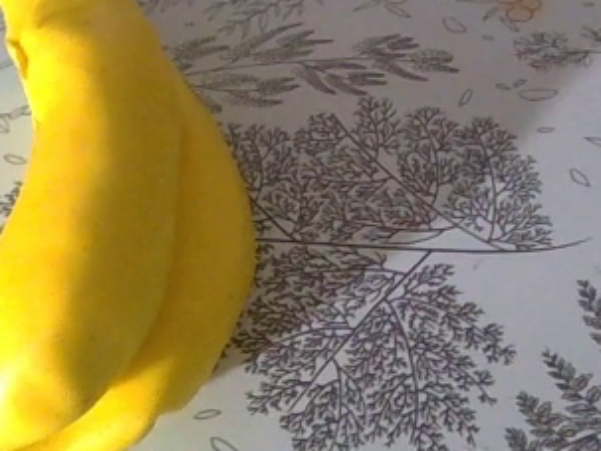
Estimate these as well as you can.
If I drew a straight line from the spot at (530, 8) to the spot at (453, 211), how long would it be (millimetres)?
85 millimetres.
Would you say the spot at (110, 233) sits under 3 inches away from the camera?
No.
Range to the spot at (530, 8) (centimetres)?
24.2 centimetres.
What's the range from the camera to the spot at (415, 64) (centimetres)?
23.4 centimetres.
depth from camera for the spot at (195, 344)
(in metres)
0.158 metres.
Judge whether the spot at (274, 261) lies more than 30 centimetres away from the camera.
No.
